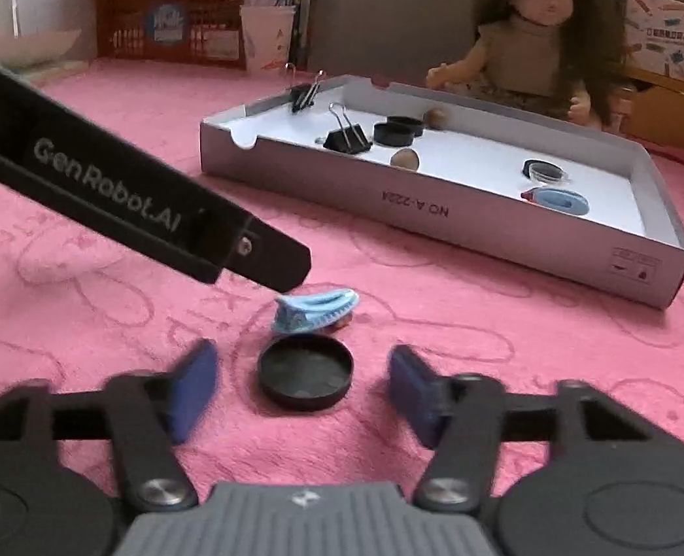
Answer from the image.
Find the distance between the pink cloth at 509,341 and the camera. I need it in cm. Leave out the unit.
19.5
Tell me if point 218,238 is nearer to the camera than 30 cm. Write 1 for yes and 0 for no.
1
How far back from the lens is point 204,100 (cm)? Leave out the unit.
48.2
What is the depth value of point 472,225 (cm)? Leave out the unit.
24.2
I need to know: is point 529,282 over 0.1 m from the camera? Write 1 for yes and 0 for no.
1
